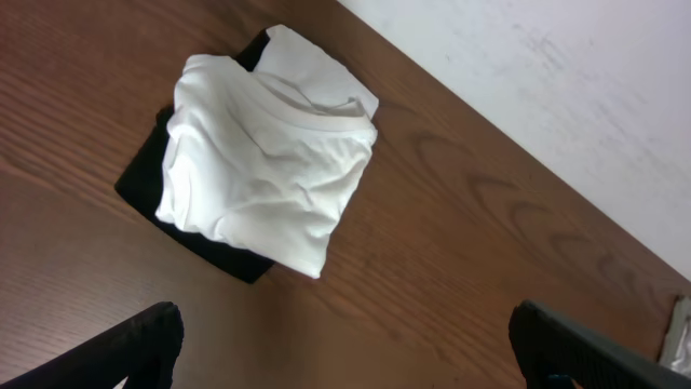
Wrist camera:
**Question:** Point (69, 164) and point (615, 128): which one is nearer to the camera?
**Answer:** point (69, 164)

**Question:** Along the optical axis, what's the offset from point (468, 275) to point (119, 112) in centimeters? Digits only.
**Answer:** -16.3

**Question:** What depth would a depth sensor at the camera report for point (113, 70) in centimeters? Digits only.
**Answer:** 34.2

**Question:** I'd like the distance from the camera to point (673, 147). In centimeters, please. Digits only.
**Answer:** 44.2

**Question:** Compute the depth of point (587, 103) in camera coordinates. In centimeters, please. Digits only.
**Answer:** 43.5

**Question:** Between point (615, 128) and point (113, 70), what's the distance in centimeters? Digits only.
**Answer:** 59.1

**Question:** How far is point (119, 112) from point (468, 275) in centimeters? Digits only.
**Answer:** 47.2

